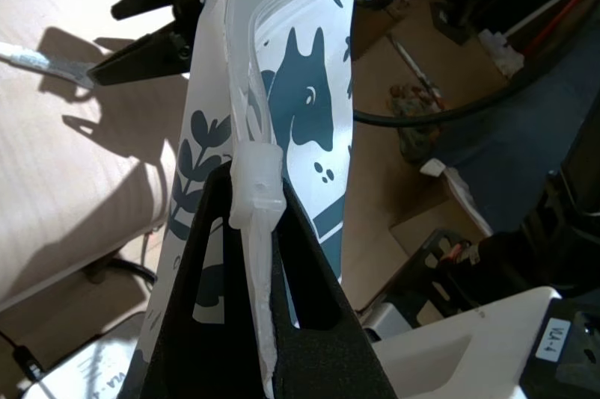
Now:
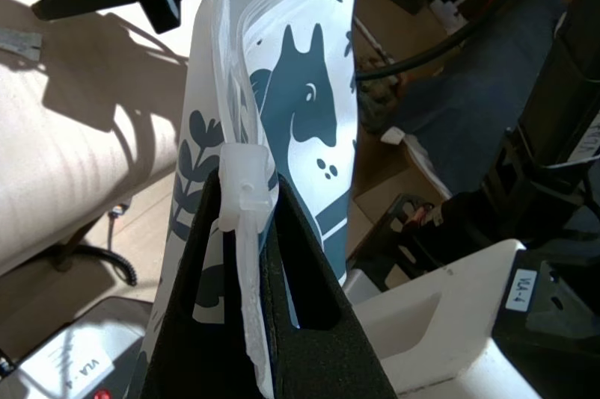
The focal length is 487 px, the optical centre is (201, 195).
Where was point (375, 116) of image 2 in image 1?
[416, 147]
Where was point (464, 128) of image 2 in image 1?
[508, 164]
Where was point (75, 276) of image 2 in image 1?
[107, 289]
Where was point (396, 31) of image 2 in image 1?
[442, 61]
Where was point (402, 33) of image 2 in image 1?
[448, 64]
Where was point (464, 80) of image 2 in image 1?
[511, 115]
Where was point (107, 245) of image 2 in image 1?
[140, 260]
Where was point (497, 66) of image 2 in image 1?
[546, 102]
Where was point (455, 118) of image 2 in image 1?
[499, 153]
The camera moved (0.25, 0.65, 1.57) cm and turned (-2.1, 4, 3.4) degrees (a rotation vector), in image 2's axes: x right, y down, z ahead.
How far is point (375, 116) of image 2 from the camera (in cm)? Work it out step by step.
Same point in image 1: (416, 147)
Lens distortion: small
Corrected for the turn = (416, 147) rotated by (2.1, -4, -3.4) degrees = (374, 119)
Disparity in y = 119 − 116 = 3 px, too small to triangulate
Estimated depth ≈ 182.0 cm
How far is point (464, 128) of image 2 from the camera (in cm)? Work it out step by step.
Same point in image 1: (508, 164)
Lens distortion: small
Corrected for the turn = (508, 164) rotated by (2.1, -4, -3.4) degrees = (461, 131)
Disparity in x = 461 − 464 = -3 px, too small to triangulate
Estimated depth ≈ 127.4 cm
